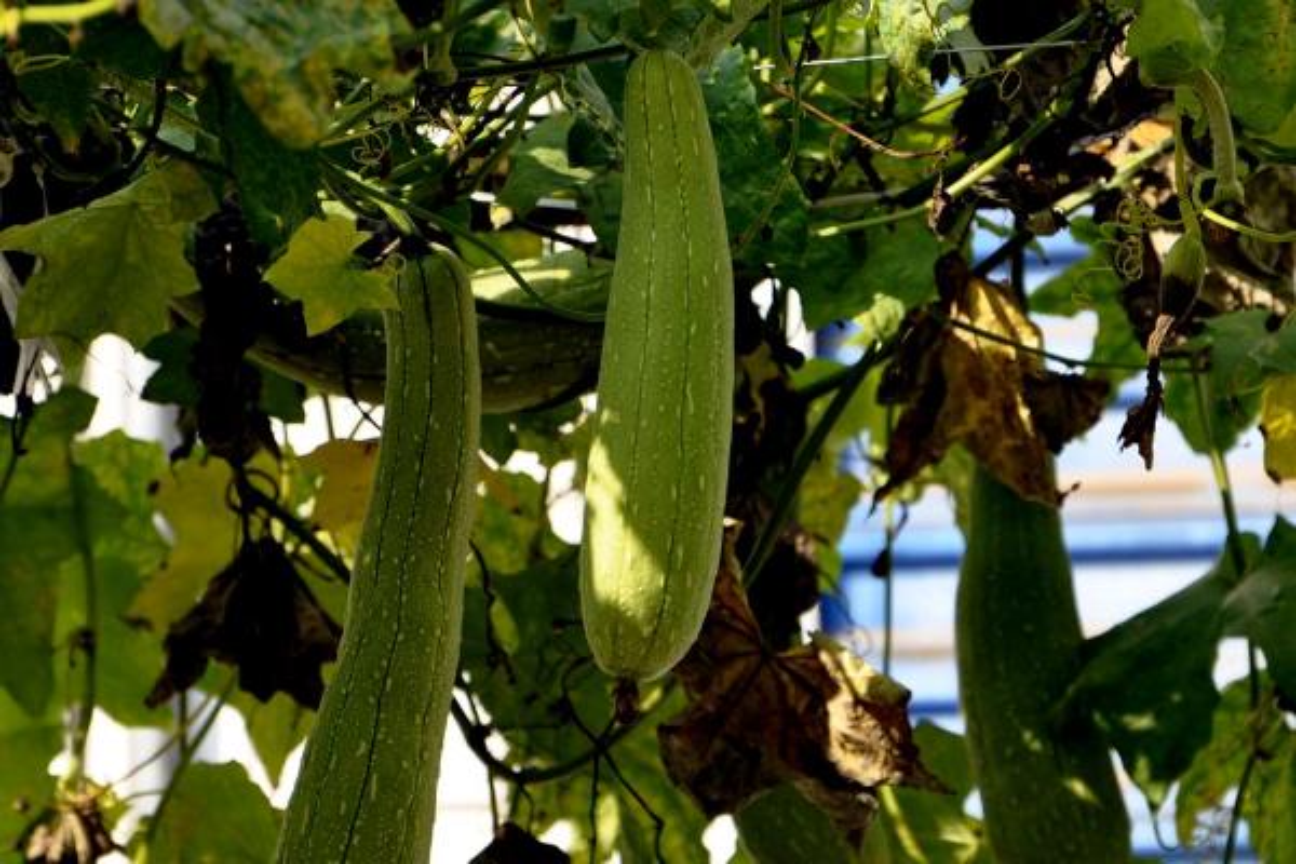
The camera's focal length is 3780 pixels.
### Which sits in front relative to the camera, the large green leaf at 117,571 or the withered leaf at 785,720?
The withered leaf is the nearer one.

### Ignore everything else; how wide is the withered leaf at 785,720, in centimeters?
Roughly 10.6 centimeters.

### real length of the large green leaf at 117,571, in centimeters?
19.5 centimeters.

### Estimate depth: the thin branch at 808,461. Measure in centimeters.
It's roughly 223.6 centimeters from the lens.

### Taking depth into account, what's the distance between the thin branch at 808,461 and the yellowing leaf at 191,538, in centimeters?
Around 45.6 centimeters.

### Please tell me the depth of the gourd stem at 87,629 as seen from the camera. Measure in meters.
2.492 meters.

